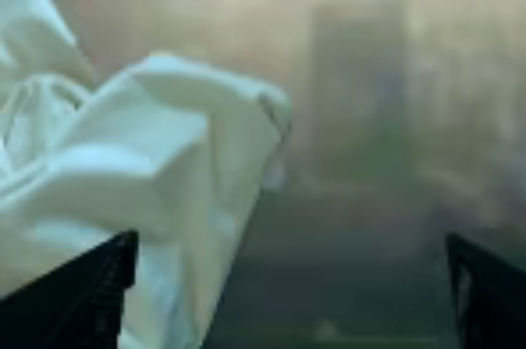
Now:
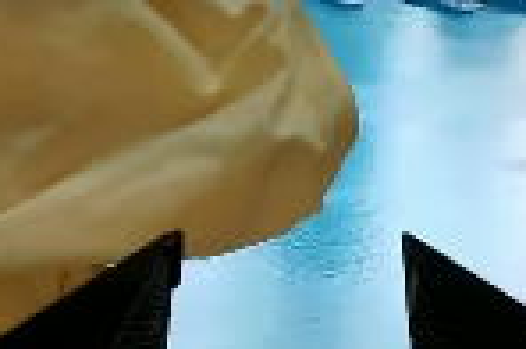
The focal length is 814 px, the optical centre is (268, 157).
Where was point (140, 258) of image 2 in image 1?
on the gripper
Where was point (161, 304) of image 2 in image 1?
on the gripper
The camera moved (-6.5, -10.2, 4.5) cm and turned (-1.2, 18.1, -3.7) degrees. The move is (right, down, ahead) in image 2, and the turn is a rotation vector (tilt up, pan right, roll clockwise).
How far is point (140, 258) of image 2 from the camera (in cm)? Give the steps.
Same point in image 1: it moves with the camera, so can't triangulate
Depth by eye ≈ 15.1 cm
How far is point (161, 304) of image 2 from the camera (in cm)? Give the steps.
Same point in image 1: it moves with the camera, so can't triangulate
Depth by eye ≈ 15.0 cm
